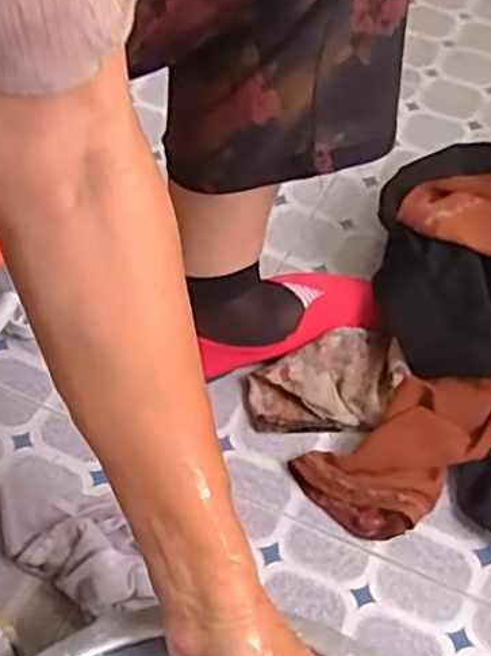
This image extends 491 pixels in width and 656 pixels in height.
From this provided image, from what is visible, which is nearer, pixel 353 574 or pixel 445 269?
pixel 353 574

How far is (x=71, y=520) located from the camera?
575mm

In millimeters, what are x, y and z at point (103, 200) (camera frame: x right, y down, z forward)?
(-64, -56, 363)

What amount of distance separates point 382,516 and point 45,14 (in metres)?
0.45

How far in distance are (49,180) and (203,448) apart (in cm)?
14.8

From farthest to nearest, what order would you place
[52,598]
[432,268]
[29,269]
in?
[432,268]
[52,598]
[29,269]

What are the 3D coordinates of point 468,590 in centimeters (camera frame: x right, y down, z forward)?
(16.8, 19.8, 59.3)

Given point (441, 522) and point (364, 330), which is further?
point (364, 330)

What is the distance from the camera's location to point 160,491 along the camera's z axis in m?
0.39

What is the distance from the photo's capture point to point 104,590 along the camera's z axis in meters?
0.54

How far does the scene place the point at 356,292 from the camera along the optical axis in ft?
2.37

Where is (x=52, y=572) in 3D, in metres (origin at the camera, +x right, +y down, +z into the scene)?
(-0.142, 0.180, 0.565)

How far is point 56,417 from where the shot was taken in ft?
2.17

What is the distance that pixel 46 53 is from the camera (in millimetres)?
302

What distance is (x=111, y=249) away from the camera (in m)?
0.37

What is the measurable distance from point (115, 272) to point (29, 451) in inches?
12.73

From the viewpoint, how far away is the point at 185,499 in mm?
393

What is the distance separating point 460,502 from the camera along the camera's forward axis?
63.6 centimetres

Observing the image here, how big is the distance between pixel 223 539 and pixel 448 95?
2.430 ft

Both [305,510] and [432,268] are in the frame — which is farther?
[432,268]

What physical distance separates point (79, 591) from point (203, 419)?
0.748 feet

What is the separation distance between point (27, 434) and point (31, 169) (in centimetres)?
35.3

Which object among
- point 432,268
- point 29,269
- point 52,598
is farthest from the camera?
point 432,268
